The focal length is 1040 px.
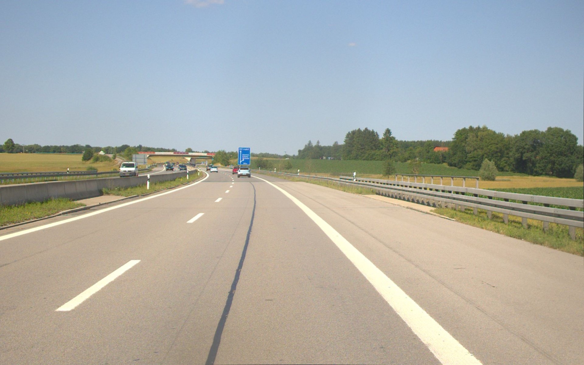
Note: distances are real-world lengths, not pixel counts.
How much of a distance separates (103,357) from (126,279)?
5793 mm

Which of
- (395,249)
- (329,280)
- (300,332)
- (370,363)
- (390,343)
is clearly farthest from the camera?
(395,249)

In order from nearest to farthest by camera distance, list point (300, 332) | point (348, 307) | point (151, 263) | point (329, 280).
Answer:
1. point (300, 332)
2. point (348, 307)
3. point (329, 280)
4. point (151, 263)

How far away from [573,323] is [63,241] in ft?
44.1

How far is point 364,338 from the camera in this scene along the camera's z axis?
9269mm

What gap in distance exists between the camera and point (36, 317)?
10.6 meters

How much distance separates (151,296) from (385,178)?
4566 centimetres

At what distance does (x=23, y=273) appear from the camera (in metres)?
14.9

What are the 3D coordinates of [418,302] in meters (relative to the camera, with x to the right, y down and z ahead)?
(1.49, 1.43, 12.10)

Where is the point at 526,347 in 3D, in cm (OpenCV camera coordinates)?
(203, 144, 894)

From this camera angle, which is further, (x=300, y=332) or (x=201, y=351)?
(x=300, y=332)

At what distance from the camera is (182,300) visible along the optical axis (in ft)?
39.0

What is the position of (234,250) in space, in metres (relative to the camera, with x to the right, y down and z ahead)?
(-1.01, 1.30, 19.02)

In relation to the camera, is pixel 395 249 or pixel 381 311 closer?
pixel 381 311

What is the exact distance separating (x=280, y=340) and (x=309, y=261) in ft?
25.1

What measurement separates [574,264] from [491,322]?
674 cm

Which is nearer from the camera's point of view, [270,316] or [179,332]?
[179,332]

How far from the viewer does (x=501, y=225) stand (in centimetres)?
2593

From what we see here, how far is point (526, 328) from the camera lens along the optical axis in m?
9.90

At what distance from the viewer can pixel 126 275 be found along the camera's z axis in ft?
48.9

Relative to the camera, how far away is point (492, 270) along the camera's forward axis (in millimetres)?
15391

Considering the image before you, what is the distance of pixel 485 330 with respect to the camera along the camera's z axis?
9756mm

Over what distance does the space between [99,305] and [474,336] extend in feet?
14.1
